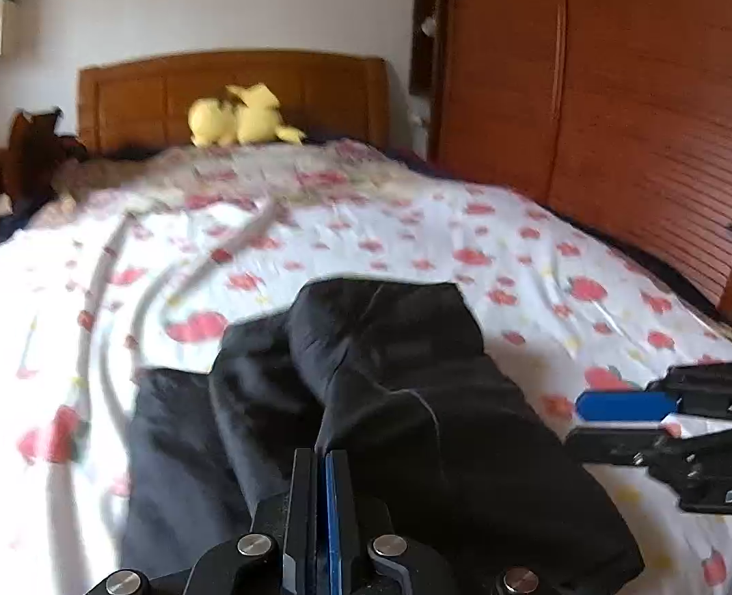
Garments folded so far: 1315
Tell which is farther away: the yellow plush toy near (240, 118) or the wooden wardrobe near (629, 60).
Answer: yellow plush toy
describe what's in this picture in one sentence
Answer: A bedroom with a piece of dark clothing or cloth lying on a bed with a white and red patterned sheet, yellow plush toys by the wooden headboard, and black gripper jaws in the foreground.
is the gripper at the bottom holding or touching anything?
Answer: Not clearly holding anything; its jaws look closed over the dark fabric, can't tell if touching
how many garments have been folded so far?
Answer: 1315 garments
